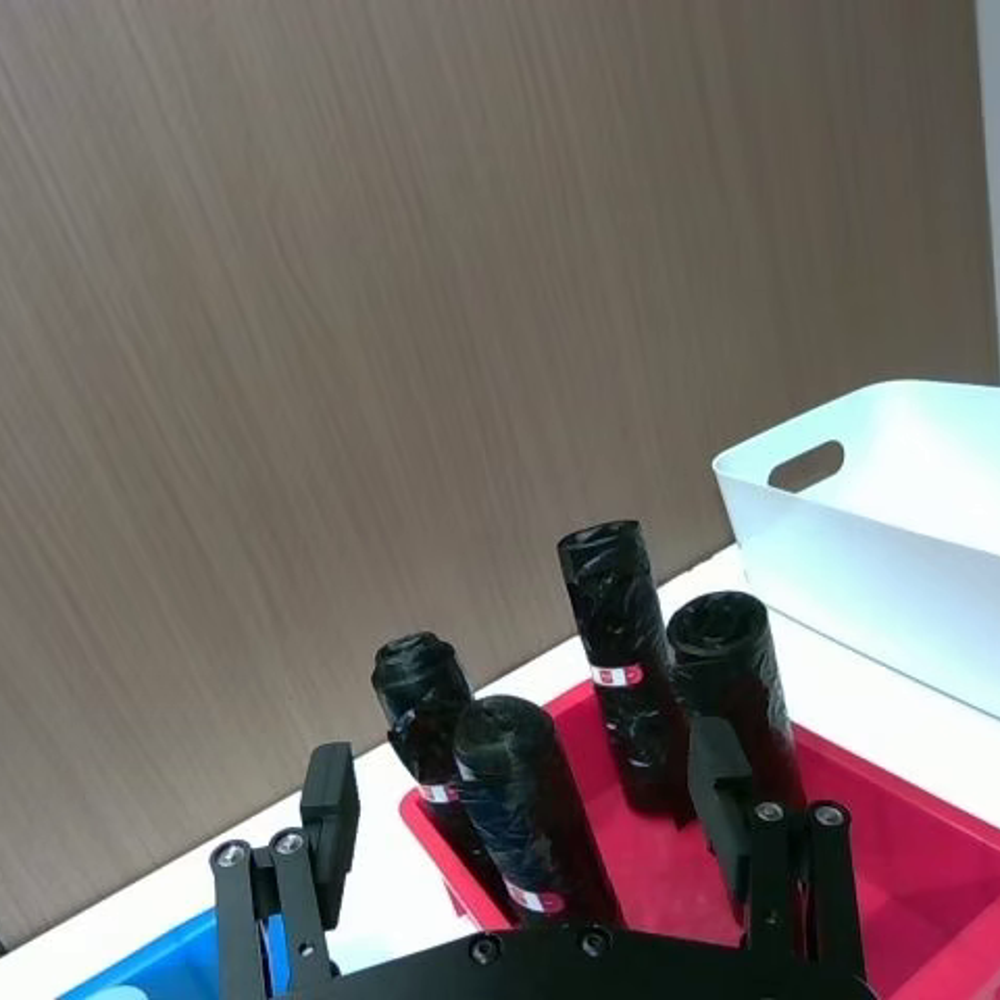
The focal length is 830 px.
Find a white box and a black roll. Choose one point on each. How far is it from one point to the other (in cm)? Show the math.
White box: pixel (973, 551), depth ≈ 40.6 cm
Black roll: pixel (519, 792), depth ≈ 29.5 cm
Offset across the image ≈ 24.3 cm
Depth offset = 40.6 − 29.5 = 11.1 cm
Total distance = √(offset across the image² + depth offset²) = √(24.3² + 11.1²) = 26.7 cm
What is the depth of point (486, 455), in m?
0.606
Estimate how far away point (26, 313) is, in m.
0.459
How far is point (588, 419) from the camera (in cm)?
64.0
